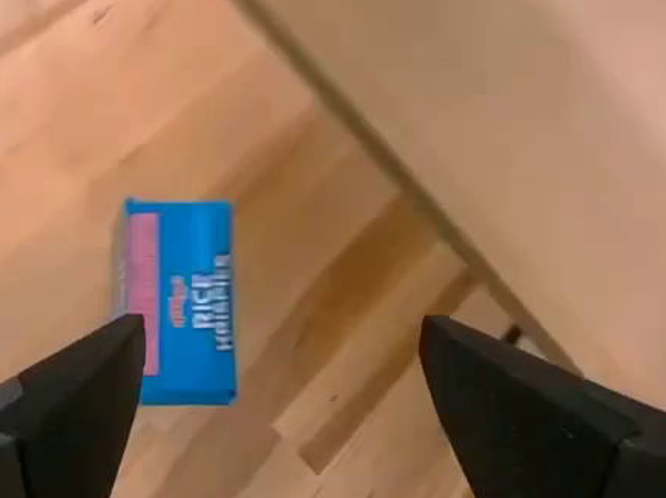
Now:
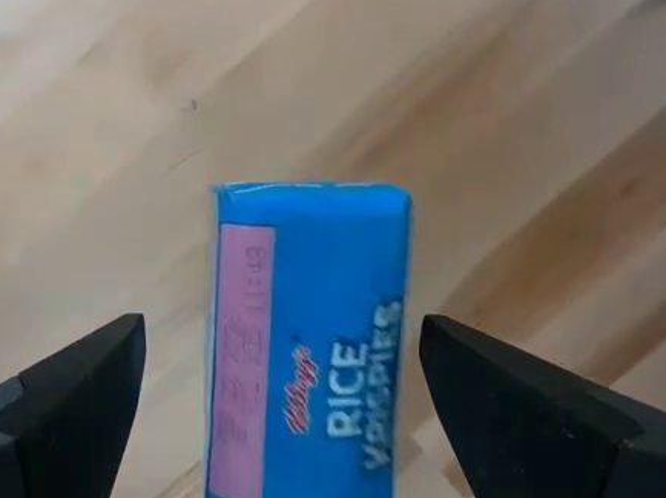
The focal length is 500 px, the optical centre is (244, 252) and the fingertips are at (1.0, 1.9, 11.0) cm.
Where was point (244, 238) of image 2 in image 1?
[142, 220]
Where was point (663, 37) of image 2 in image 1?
[368, 174]
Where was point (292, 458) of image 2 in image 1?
[180, 338]
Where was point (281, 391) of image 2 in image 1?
[167, 302]
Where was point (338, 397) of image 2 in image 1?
[198, 305]
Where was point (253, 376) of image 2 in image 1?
[151, 295]
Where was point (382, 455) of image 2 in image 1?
[225, 343]
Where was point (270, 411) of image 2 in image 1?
[161, 314]
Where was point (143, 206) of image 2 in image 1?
[54, 258]
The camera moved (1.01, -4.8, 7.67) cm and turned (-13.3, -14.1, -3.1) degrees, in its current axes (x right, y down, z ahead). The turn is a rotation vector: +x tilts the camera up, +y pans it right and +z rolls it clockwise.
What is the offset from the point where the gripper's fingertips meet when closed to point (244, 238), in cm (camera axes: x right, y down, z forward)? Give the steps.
Match in image 1: (142, 220)
Lens distortion: small
Corrected for the turn = (142, 220) rotated by (13.3, 14.1, 3.1) degrees = (270, 98)
Parallax in y = 98 − 238 = -140 px
Pixels from centre = 98 − 252 = -154 px
Depth = (focal length × move down − pixels from centre × move ahead) / parallax = (500 × (-4.8) − (-154) × 7.67) / (-140) = (-2400 − (-1181.18)) / (-140) = -1218.82 / (-140) = 8.7 cm
Right of the camera = (x − centre x) × depth / focal length = (244 − 244) × 8.7 / 500 = 0.0 cm
Down from the camera = (y − centre y) × depth / focal length = (238 − 252) × 8.7 / 500 = -0.2 cm
Offset = (right, down, depth) − fingertips = (0.0, -0.2, 8.7) − (1.0, 1.9, 11.0) = (-1.0, -2.1, -2.3) cm
Between the fingers? no
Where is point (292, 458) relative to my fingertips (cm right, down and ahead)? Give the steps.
Match in image 1: (180, 338)
Lens distortion: small
Corrected for the turn = (180, 338) rotated by (13.3, 14.1, 3.1) degrees = (303, 220)
Parallax in y = 220 − 458 = -238 px
Pixels from centre = 220 − 252 = -32 px
Depth = (focal length × move down − pixels from centre × move ahead) / parallax = (500 × (-4.8) − (-32) × 7.67) / (-238) = (-2400 − (-245.44)) / (-238) = -2154.56 / (-238) = 9.1 cm
Right of the camera = (x − centre x) × depth / focal length = (292 − 244) × 9.1 / 500 = 0.9 cm
Down from the camera = (y − centre y) × depth / focal length = (458 − 252) × 9.1 / 500 = 3.7 cm
Offset = (right, down, depth) − fingertips = (0.9, 3.7, 9.1) − (1.0, 1.9, 11.0) = (-0.1, 1.8, -1.9) cm
Between the fingers? maybe
